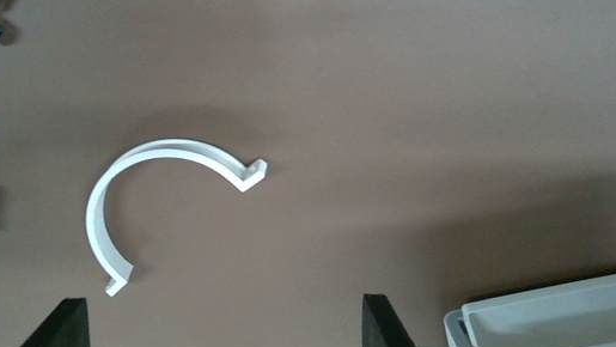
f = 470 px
Q: In the photo, does the white curved clip located at (98, 215) appear to the left of the hand? Answer yes or no.
A: yes
Q: The white curved clip located at (98, 215): how far in front of the fingers, along the direction the hand points? Report lengths in inches. A rough figure will do. Number only.
A: 10
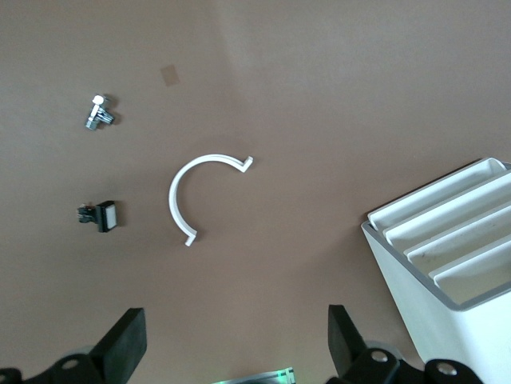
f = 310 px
Q: In the photo, does the white curved strip located at (173, 195) appear to the left of the hand? Answer yes or no.
A: yes
Q: The white curved strip located at (173, 195): how far in front of the fingers, along the direction the hand points? Report lengths in inches. A rough figure will do. Number only.
A: 15
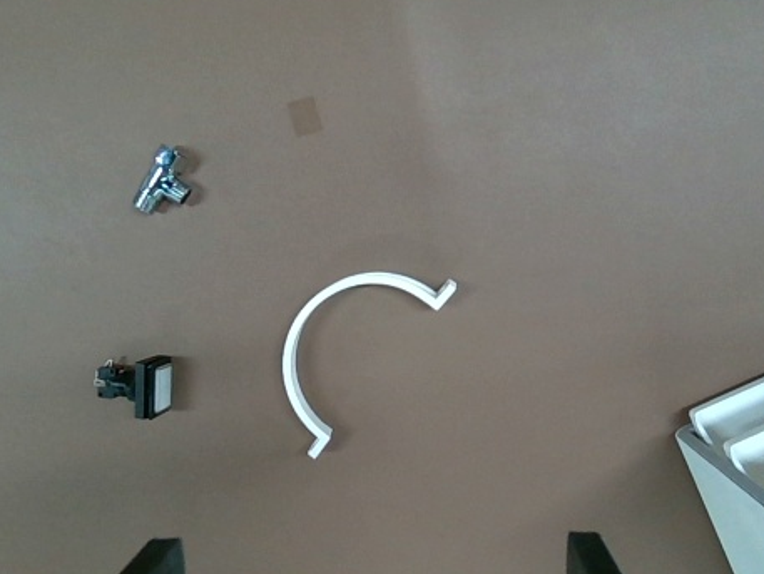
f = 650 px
Q: In the photo, does the white curved strip located at (290, 372) appear to the left of the hand? Answer yes or no.
A: yes
Q: The white curved strip located at (290, 372): how far in front of the fingers, along the direction the hand points? Report lengths in inches. A rough figure will do. Number only.
A: 16
